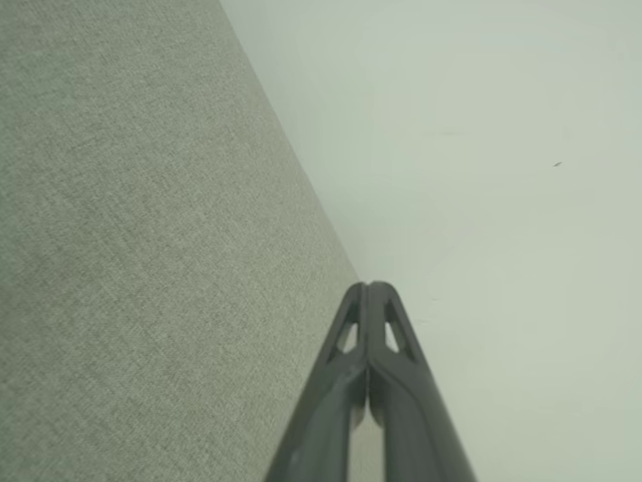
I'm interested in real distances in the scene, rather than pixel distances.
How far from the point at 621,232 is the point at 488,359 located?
0.876ft

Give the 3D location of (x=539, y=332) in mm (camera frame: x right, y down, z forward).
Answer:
(316, 132, 612)

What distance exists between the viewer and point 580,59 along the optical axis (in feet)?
1.44

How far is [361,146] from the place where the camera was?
54.5cm

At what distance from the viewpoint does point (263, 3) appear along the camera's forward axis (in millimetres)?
496

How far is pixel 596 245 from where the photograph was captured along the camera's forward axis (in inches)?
20.80

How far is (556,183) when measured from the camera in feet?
1.66

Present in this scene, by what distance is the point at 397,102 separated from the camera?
50.9 centimetres

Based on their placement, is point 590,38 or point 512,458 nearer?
point 590,38

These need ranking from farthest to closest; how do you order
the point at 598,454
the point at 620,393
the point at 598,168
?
the point at 598,454 → the point at 620,393 → the point at 598,168

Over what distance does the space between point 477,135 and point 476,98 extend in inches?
1.66

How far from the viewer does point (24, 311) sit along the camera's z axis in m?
0.14

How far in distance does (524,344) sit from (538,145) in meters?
0.30

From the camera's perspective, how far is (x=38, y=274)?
0.476ft

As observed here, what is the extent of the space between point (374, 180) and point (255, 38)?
215mm

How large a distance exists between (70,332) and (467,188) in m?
0.48

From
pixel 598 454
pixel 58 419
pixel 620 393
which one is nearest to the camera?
pixel 58 419

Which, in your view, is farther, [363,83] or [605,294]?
[605,294]

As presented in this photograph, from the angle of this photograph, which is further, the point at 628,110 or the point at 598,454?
the point at 598,454

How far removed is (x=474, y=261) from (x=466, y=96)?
21.7 cm

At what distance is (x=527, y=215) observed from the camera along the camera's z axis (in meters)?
0.53

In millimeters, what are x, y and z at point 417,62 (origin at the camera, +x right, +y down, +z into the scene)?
(107, -196, 482)

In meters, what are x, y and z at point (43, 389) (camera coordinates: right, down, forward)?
(-0.082, 0.044, 0.136)
